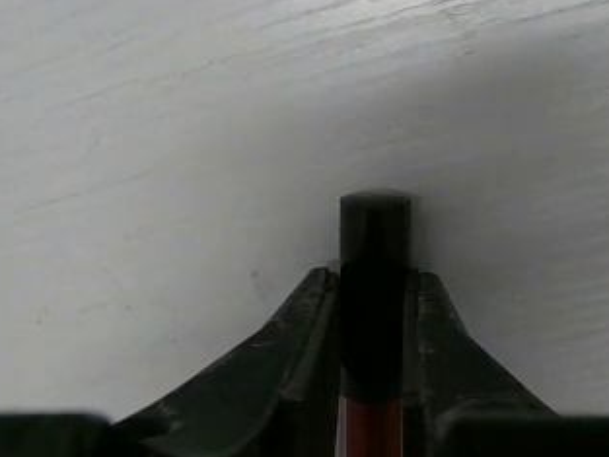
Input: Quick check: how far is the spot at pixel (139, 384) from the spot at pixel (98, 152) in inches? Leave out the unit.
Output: 2.0
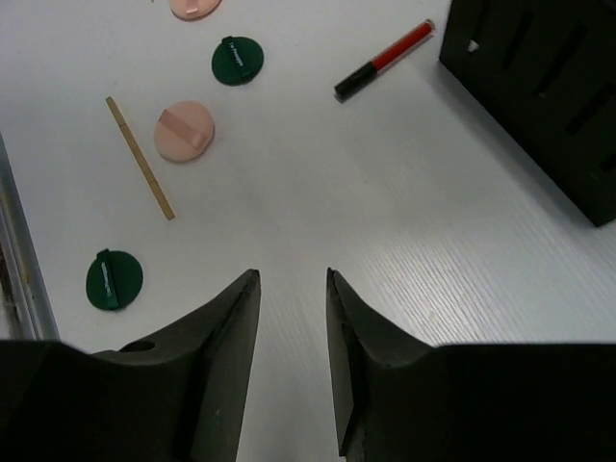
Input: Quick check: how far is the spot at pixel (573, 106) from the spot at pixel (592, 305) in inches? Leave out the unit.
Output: 5.4
